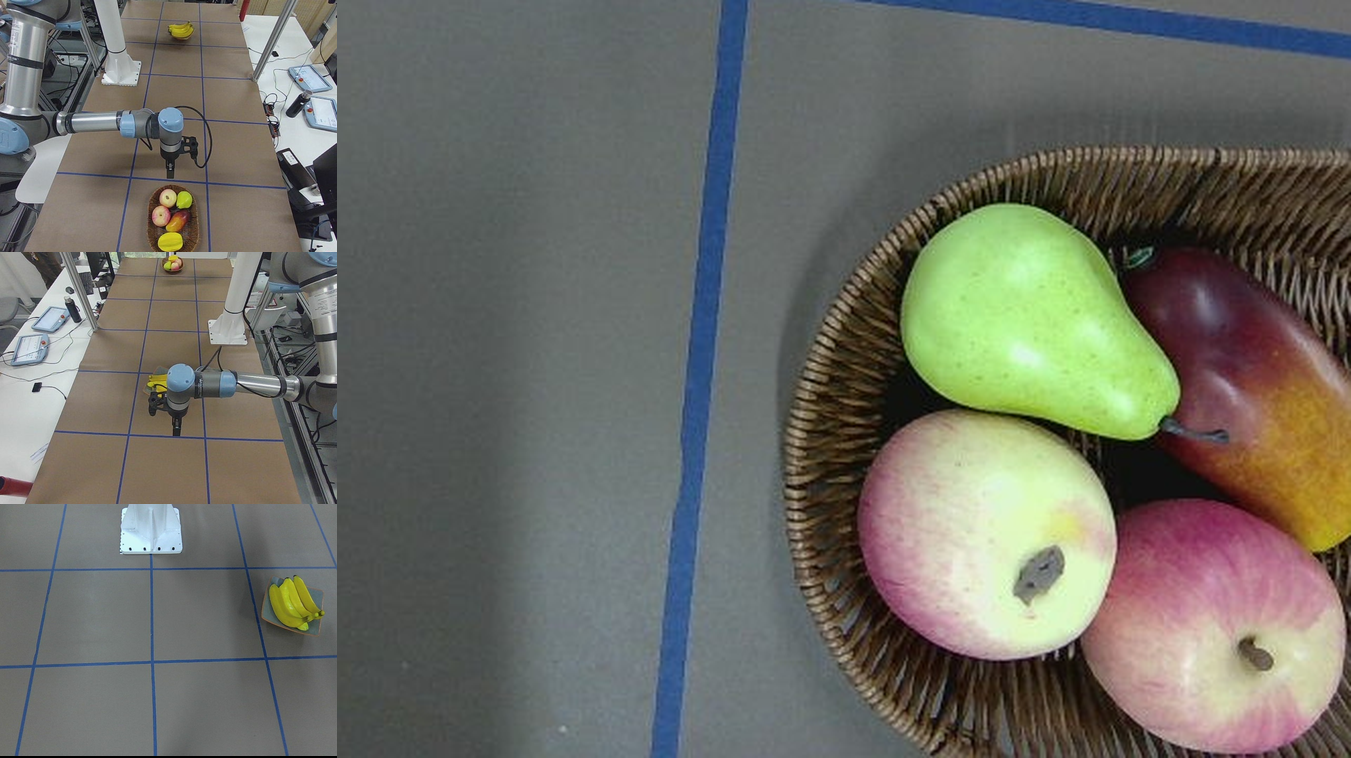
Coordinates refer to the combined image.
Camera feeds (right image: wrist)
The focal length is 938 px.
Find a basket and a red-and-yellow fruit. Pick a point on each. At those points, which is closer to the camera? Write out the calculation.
Basket: at (842, 394), depth: about 34.0 cm
Red-and-yellow fruit: at (1258, 394), depth: about 30.8 cm
Depths: 30.8 < 34.0
Closer to the camera: red-and-yellow fruit
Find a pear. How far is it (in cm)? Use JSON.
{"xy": [1031, 318], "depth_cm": 29.9}
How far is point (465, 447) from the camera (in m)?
0.352
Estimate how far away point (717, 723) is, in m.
0.363
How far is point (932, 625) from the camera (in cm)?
30.7
